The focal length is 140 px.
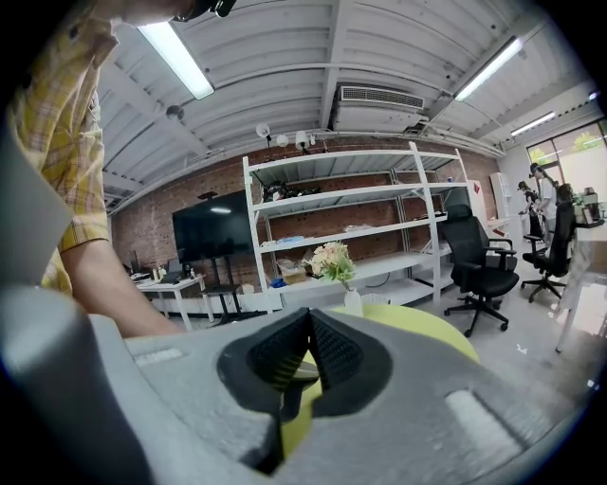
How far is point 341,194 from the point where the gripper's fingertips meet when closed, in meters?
1.487

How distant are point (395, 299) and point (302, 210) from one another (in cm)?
173.6

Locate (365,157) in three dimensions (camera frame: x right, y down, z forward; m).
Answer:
(0.732, -1.002, 1.544)

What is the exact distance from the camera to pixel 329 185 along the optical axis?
211.1cm

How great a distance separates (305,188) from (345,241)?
101.0 cm

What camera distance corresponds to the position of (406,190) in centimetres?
161.9

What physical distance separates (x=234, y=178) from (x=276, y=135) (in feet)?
3.297

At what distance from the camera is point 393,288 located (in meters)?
1.837

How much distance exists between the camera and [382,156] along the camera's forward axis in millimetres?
1539

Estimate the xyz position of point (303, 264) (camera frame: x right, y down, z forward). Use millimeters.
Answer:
(-17, 276, 1562)

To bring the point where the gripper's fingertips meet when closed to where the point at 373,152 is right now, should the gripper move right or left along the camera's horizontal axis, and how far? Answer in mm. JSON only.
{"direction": "right", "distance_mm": 794}

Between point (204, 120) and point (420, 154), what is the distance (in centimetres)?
313.0

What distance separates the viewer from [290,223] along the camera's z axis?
7.010 ft

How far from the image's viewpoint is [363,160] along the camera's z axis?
1633 mm

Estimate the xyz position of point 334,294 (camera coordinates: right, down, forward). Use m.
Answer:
(0.435, 0.825, 2.076)

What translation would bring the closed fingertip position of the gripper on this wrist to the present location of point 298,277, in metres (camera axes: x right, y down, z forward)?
(-0.071, 0.348, 1.401)

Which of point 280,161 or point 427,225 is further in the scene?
point 427,225

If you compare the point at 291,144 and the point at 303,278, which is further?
the point at 291,144

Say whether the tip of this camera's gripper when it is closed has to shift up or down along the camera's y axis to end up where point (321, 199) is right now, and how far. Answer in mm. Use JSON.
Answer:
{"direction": "up", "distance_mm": 484}

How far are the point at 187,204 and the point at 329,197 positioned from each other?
8.230ft

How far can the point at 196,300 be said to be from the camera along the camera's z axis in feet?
6.759

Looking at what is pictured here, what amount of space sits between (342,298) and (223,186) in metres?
2.593

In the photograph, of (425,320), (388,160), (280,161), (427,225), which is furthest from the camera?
(427,225)

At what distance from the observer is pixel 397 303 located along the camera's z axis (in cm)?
145.0

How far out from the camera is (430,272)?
1966 mm

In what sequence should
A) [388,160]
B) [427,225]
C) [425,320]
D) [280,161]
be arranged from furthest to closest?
[427,225] → [388,160] → [280,161] → [425,320]

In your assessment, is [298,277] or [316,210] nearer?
[298,277]
